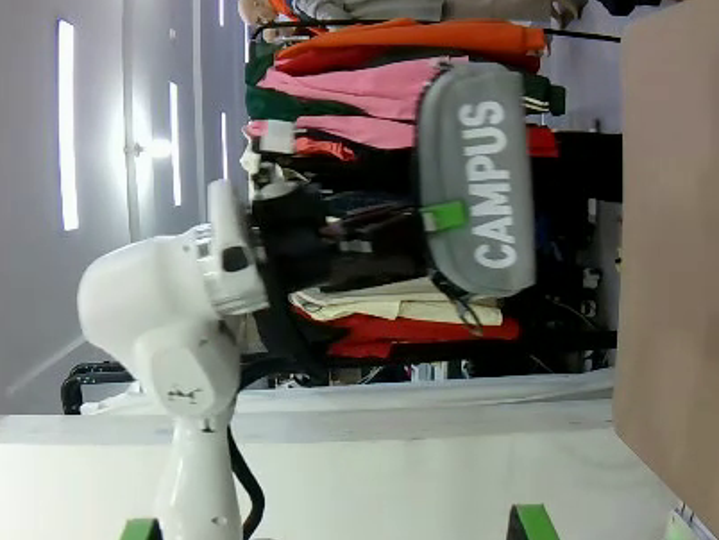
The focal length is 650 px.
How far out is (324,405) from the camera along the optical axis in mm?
2135

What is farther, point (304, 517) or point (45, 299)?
point (45, 299)

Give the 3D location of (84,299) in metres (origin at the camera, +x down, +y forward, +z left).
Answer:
(0.022, 0.527, 0.237)

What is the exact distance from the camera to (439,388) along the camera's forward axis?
2255 mm

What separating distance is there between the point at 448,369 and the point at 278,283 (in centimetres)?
208.1

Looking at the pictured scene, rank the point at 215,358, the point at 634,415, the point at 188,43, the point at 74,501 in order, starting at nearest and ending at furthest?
1. the point at 215,358
2. the point at 634,415
3. the point at 74,501
4. the point at 188,43

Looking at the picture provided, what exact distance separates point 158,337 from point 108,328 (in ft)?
0.150

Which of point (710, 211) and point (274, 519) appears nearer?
point (710, 211)

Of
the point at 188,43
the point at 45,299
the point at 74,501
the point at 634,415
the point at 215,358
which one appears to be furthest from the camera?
the point at 188,43

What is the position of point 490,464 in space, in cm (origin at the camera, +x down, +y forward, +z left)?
(57.5, 186.1, -40.0)

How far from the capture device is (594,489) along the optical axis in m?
1.898

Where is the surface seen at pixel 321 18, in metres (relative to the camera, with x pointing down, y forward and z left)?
(-1.195, 2.926, 0.171)

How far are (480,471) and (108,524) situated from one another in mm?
1155

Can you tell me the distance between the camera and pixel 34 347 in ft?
8.318

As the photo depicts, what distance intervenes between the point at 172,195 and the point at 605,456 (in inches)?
154.24

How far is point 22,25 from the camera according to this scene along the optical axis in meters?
2.481

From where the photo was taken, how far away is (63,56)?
9.618 ft

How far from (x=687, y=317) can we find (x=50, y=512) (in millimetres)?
1855

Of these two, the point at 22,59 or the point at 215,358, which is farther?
the point at 22,59

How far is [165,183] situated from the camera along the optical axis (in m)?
4.727

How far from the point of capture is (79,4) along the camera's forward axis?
3125 mm

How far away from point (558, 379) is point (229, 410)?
74.30 inches

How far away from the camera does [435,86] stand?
0.534 m
